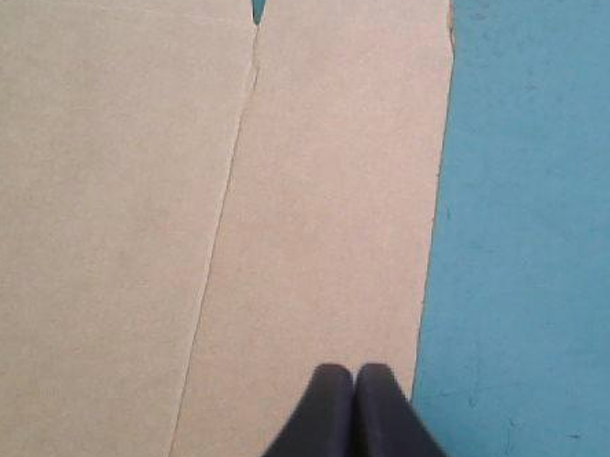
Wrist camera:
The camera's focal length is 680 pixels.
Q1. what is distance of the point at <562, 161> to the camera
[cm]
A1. Roughly 30.8 cm.

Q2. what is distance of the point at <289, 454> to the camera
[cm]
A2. Roughly 8.7 cm.

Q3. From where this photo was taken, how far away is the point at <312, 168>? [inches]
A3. Roughly 12.7 in.

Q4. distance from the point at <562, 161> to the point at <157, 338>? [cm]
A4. Roughly 20.1 cm.

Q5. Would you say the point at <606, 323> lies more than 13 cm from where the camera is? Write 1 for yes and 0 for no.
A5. 1

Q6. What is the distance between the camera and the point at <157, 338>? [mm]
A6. Roughly 309 mm.

